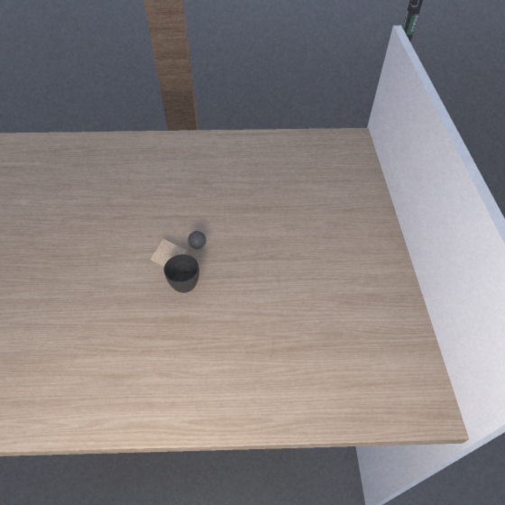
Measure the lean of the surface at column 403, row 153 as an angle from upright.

0°

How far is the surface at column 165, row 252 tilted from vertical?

71°

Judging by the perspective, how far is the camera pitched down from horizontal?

52°

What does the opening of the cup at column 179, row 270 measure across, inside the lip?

7.1 cm

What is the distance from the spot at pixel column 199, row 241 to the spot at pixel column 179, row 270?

8.2 cm

